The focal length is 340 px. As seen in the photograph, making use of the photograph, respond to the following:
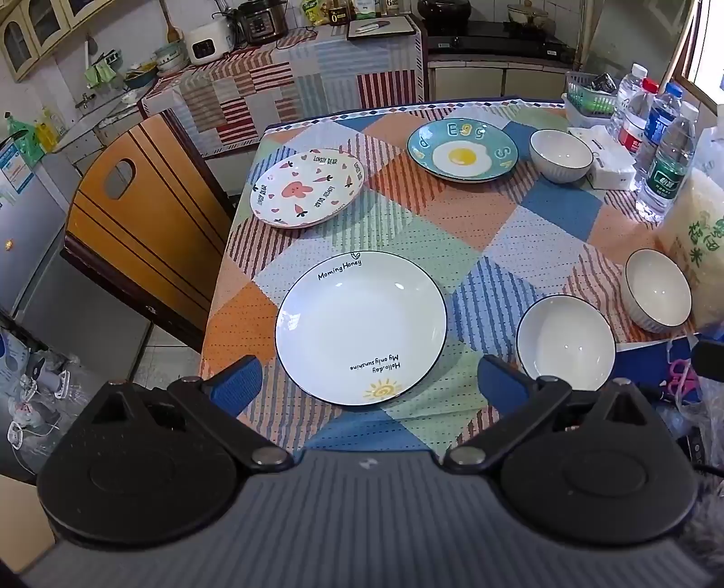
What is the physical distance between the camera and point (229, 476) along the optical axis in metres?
0.052

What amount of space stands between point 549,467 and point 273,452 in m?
0.056

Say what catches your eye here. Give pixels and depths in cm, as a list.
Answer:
- teal egg plate (462, 151): 56.8 cm
- wooden chair (135, 226): 52.8 cm

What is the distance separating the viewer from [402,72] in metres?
1.225

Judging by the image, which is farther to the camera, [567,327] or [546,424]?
[567,327]

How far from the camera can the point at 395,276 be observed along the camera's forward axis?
0.422 m

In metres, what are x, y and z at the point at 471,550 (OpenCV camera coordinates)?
(0.016, 0.041, 0.037)

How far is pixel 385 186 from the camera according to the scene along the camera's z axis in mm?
552

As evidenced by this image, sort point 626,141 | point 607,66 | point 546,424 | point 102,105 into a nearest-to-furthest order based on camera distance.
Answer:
point 546,424 < point 626,141 < point 607,66 < point 102,105

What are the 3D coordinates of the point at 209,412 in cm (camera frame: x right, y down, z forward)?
(-3.9, 3.3, 7.4)

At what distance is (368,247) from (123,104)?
173.7cm

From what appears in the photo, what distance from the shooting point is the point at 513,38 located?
1120mm

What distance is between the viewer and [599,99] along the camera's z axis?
0.491 meters

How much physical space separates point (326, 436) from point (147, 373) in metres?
1.356

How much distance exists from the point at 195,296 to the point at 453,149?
24.28 inches

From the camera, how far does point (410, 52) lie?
1146 millimetres

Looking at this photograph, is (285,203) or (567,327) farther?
(285,203)

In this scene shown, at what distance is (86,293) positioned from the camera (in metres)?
1.191
